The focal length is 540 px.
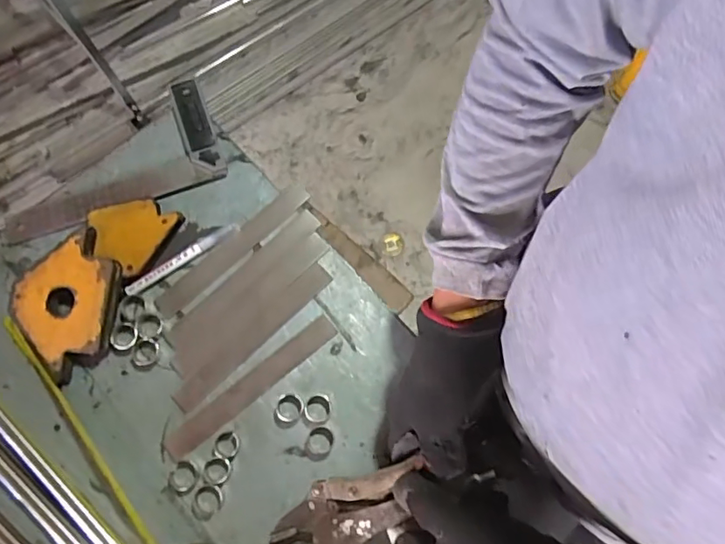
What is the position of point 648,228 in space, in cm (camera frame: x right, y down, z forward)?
(13.2, -2.0, 24.9)

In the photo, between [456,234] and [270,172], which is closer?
[456,234]

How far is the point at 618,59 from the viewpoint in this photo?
0.357m

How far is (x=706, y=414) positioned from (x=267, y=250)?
41.9cm

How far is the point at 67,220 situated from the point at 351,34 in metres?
1.406

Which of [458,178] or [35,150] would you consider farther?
[35,150]

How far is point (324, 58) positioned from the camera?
5.674 feet

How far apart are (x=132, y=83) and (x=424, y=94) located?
907 mm

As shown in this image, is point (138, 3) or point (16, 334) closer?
point (16, 334)

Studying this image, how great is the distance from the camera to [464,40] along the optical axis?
1.750 metres

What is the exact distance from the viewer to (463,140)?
410mm

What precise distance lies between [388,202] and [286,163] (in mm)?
312

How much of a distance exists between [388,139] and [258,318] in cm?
117.3

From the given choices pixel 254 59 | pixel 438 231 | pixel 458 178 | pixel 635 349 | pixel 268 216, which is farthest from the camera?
pixel 254 59

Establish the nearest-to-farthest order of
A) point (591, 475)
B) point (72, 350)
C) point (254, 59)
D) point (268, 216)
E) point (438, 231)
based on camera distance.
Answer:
point (591, 475)
point (438, 231)
point (72, 350)
point (268, 216)
point (254, 59)

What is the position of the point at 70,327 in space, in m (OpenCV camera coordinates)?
(-0.278, 0.053, 0.514)

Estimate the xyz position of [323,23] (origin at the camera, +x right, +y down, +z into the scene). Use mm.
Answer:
(-126, -808, 1759)

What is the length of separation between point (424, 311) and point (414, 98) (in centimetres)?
138.2

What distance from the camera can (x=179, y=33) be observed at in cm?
175.6

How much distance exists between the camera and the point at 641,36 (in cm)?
30.8

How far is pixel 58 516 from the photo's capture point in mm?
493

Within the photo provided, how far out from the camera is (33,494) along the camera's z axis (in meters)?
0.500

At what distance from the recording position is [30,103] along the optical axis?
5.449 feet
